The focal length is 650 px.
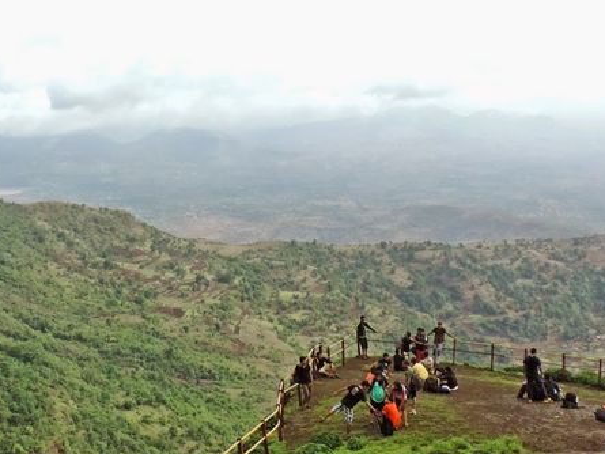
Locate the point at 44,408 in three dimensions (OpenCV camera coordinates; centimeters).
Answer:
(-2008, 1371, 5199)

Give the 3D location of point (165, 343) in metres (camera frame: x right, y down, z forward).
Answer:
(-16.16, 13.11, 77.81)

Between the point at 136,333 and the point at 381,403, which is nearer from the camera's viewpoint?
the point at 381,403

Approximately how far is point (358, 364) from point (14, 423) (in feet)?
99.6

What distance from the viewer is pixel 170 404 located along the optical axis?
60553 mm

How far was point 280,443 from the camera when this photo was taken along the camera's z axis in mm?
20405

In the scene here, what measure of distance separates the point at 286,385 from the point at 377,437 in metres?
4.98

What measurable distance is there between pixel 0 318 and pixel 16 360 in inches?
463

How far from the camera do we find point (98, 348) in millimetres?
71777

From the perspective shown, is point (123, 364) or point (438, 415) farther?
point (123, 364)

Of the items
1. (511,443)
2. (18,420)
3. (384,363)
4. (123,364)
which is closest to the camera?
(511,443)

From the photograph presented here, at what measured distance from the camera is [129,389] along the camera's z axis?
205 ft

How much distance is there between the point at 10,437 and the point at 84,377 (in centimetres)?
1604

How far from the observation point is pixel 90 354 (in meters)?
69.0

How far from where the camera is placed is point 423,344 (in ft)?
92.9

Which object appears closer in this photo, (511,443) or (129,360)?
(511,443)

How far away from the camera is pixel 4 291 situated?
78.0 metres

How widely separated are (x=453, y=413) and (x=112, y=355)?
182ft

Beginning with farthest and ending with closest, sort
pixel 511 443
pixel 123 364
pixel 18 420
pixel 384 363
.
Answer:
pixel 123 364 > pixel 18 420 > pixel 384 363 > pixel 511 443

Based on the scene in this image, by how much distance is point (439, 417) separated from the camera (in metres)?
21.7

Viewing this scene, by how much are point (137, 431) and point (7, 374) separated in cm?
1264

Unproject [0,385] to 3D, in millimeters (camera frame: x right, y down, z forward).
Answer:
(-24333, 12423, 53548)

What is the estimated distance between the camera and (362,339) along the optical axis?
101ft
